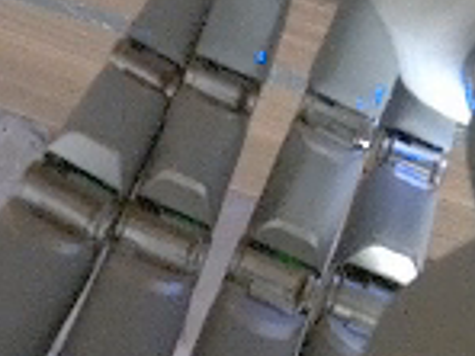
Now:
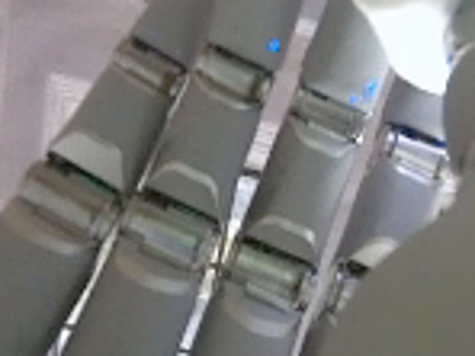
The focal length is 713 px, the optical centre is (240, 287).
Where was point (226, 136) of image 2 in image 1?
moved
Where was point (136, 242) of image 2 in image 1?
moved
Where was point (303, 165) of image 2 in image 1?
moved
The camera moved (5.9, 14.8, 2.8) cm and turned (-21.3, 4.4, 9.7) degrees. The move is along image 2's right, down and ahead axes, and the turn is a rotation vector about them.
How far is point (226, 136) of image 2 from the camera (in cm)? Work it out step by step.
In image 1: it moved, so can't triangulate
Estimated depth ≈ 12.1 cm
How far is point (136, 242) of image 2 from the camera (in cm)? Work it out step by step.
In image 1: it moved, so can't triangulate
Estimated depth ≈ 11.1 cm
